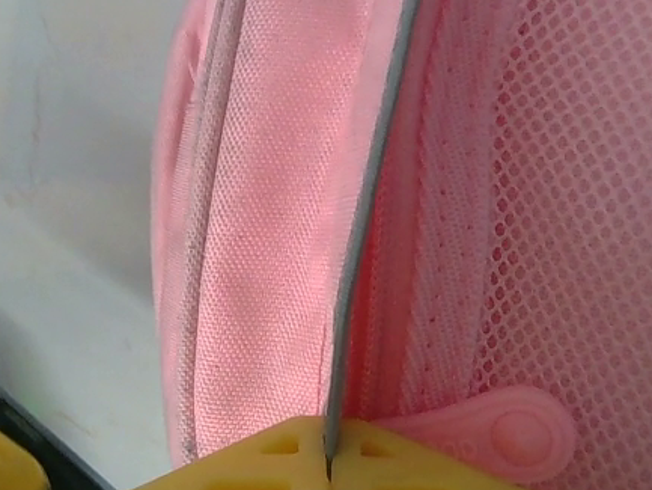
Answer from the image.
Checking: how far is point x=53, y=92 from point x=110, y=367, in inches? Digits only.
7.1

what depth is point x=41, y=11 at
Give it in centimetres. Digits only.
37.9

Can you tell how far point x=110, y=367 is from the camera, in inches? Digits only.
14.4

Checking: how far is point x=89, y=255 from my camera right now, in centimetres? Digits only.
37.0

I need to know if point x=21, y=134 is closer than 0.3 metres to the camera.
no

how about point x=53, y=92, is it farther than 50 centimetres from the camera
no

